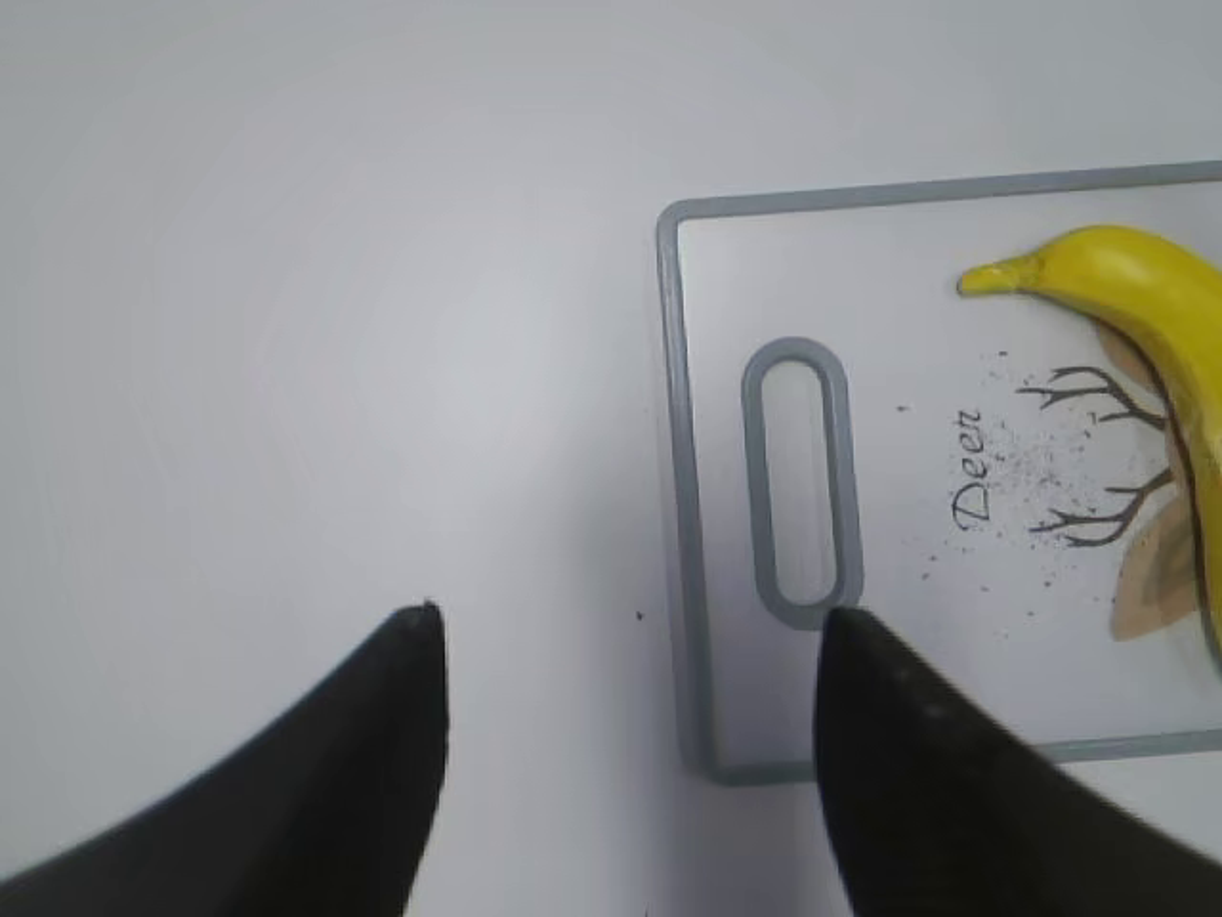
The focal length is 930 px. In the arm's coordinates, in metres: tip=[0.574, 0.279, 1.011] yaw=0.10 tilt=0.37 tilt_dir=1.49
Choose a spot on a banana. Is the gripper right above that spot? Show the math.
Banana: at (1117, 276)
Going straight down, the gripper lands at: (582, 516)
Error right in the image ≈ 0.186 m
Error up in the image ≈ 0.088 m
Image right, in the arm's axes = (cos(yaw), sin(yaw)) = (cos(0.10), sin(0.10)) = (0.995, 0.100)
Image up, in the arm's axes = (-sin(yaw), cos(yaw)) = (-0.100, 0.995)
Move = error right × image right + error up × image up = 0.186 × (0.995, 0.100) + 0.088 × (-0.100, 0.995) = (0.176, 0.106) m
New position = tip + move = (0.574, 0.279) + (0.176, 0.106) = (0.750, 0.385) m
Length of the move = √(0.176² + 0.106²) = 0.205 m
Lined up (within 0.02 m)? 0.205 ≥ 0.02, so no
